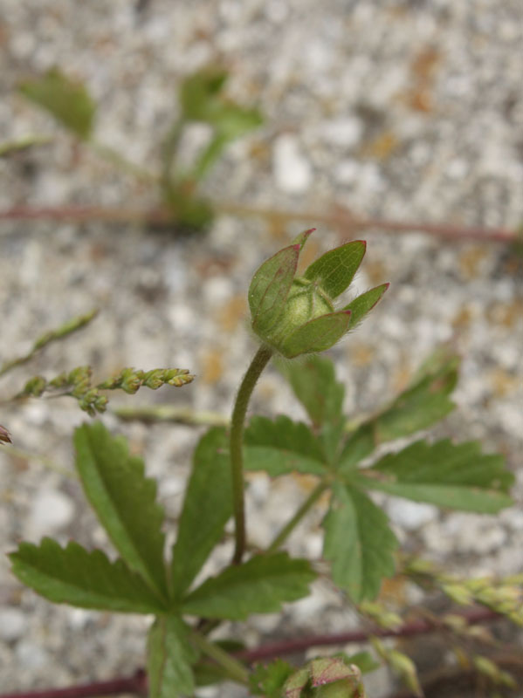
The green flower bud at (306, 298) nearer to the lens than the surface at (29, 470)? Write 1 for yes and 0 for no.
1
Which has the lower depth value, the surface at (470, 326) or the surface at (311, 313)?
the surface at (311, 313)
How far does the green leaflet at (123, 501) lie from the point of view of this shot?
12.5 centimeters
Estimate the distance from the camera to the hairy stem at (237, 446).
11.1 centimeters
How far off is the green flower bud at (306, 298) from the hairy stem at (237, 446)?
1.7 centimeters
Give the 3D distance separating the surface at (29, 470) and the green leaflet at (123, 501).
3.7 centimeters
